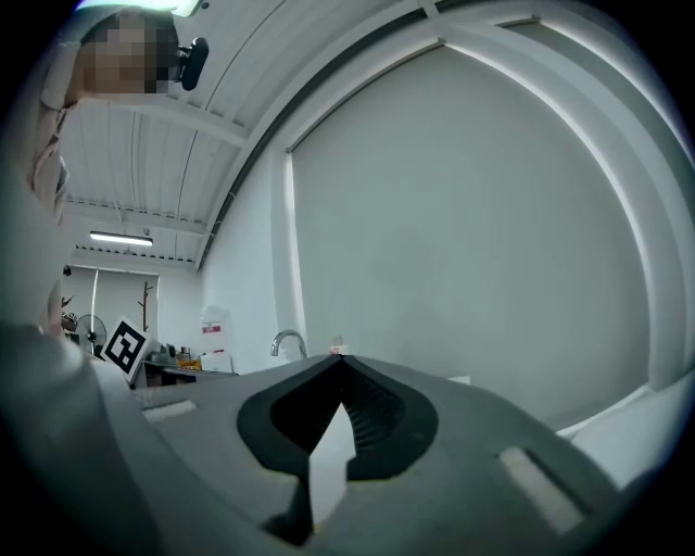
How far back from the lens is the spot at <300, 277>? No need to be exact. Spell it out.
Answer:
Nine hundred forty-eight millimetres
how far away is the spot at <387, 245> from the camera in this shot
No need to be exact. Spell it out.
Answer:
Six hundred twenty-six millimetres
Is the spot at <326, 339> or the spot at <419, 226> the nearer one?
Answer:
The spot at <419, 226>
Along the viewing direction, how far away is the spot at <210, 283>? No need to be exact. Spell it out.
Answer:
Two thousand two hundred thirty-one millimetres
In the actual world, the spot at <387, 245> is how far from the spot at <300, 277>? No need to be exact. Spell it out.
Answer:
Five hundred fifty-three millimetres
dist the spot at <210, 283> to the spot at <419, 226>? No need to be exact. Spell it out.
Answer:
Three thousand twenty-four millimetres
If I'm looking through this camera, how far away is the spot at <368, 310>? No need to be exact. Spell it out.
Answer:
Six hundred fifty-four millimetres
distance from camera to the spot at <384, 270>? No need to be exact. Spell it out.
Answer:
Six hundred twenty-five millimetres
